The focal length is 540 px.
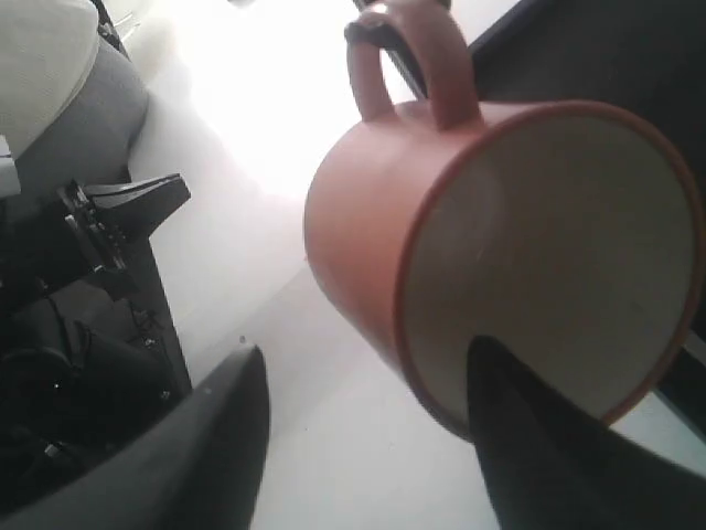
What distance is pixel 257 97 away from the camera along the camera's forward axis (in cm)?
70.4

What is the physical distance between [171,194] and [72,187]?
7.2 cm

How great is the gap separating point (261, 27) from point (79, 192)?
1.678 feet

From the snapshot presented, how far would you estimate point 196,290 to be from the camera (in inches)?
21.84

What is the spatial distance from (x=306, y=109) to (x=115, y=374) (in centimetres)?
34.9

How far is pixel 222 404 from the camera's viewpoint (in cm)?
8.9

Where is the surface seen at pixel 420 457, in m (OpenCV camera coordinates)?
(0.044, 0.139, 0.350)

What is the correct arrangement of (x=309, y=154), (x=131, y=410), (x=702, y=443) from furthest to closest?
(x=309, y=154), (x=131, y=410), (x=702, y=443)

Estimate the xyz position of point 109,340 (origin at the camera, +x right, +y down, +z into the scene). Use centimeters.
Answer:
(-20.4, 8.5, 46.1)

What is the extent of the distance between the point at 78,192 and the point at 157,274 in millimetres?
227

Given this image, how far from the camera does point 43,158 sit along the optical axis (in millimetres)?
663

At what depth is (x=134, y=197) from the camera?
41.2cm

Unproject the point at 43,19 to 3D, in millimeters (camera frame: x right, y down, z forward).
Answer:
(-369, -265, 658)

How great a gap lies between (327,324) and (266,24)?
1.766 ft

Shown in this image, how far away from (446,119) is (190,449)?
0.263 ft

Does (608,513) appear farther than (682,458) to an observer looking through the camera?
No

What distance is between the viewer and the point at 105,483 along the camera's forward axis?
0.227 ft

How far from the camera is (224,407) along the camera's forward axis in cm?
8.9

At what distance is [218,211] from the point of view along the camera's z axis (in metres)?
0.610

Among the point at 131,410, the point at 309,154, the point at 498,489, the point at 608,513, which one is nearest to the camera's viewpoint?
the point at 608,513

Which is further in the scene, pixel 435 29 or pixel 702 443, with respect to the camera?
pixel 702 443

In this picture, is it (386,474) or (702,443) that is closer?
(702,443)

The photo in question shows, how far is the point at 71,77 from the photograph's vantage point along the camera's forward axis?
2.231ft
